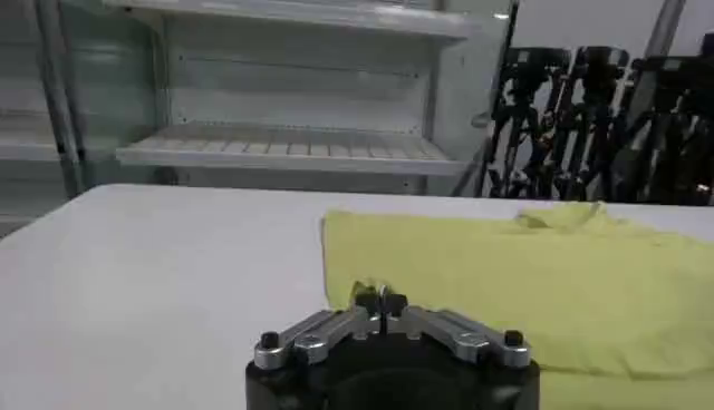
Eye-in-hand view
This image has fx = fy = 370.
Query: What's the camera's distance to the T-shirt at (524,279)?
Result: 361 mm
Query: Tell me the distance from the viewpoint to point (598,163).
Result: 1358 mm
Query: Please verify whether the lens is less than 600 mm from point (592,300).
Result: yes
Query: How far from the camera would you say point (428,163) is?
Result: 998 mm
